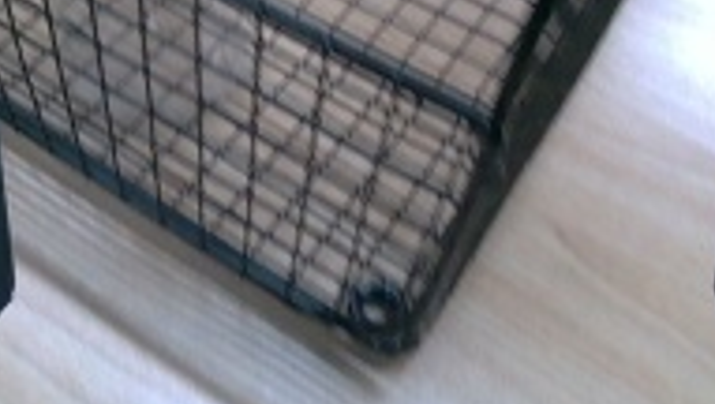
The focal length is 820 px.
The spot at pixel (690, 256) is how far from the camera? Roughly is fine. Roughly 0.24 metres
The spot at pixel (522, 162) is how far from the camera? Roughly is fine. Roughly 0.24 metres
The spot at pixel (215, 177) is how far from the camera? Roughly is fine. Roughly 0.23 metres
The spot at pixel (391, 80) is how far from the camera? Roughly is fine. Roughly 0.13 metres
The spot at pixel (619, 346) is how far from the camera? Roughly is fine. Roughly 0.22 metres
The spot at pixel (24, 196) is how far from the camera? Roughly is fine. Roughly 0.22 metres
